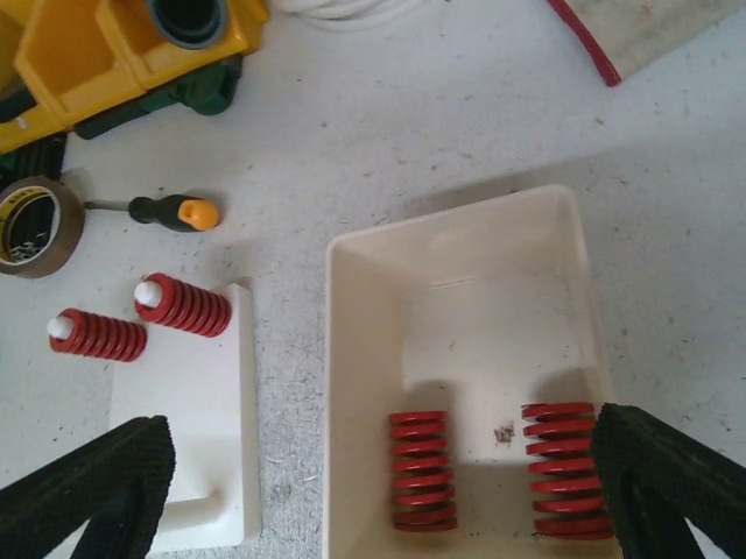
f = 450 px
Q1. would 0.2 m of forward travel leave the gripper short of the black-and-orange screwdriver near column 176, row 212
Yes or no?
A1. yes

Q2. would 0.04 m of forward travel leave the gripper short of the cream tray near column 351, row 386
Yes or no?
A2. yes

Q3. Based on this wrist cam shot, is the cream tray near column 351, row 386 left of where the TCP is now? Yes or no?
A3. yes

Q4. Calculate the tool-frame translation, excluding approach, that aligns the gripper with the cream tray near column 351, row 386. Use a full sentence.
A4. The in-plane displacement from the gripper axis to the cream tray near column 351, row 386 amounts to 0.011 m to the left and 0.062 m down.

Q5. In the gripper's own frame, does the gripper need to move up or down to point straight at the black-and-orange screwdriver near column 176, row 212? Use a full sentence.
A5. For pointing at the black-and-orange screwdriver near column 176, row 212, the required vertical shift in gripper coordinates is down.

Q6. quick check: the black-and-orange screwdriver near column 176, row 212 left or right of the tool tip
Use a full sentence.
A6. Relative to the end effector, the black-and-orange screwdriver near column 176, row 212 falls on the left.

